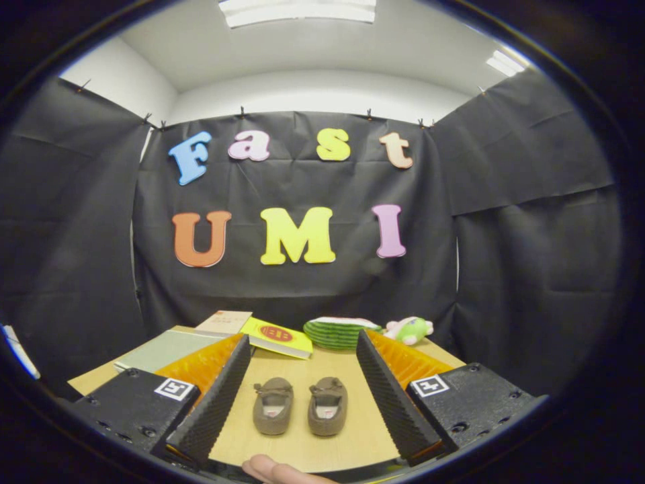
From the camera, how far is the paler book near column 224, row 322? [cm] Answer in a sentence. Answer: The distance between the lens and the paler book near column 224, row 322 is 73.0 cm.
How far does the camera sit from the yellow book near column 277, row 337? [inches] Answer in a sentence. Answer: Along the camera's viewing axis, the yellow book near column 277, row 337 is 27.8 in out.
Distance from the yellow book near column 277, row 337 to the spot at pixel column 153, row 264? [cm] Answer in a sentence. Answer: The yellow book near column 277, row 337 lies at a distance from the spot at pixel column 153, row 264 of about 82.0 cm.
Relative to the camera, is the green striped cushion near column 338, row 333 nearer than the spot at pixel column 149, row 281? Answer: yes
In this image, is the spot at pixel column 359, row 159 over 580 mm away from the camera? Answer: yes
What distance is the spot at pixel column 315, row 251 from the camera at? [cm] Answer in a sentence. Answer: From where the picture was taken, the spot at pixel column 315, row 251 is about 104.6 cm away.
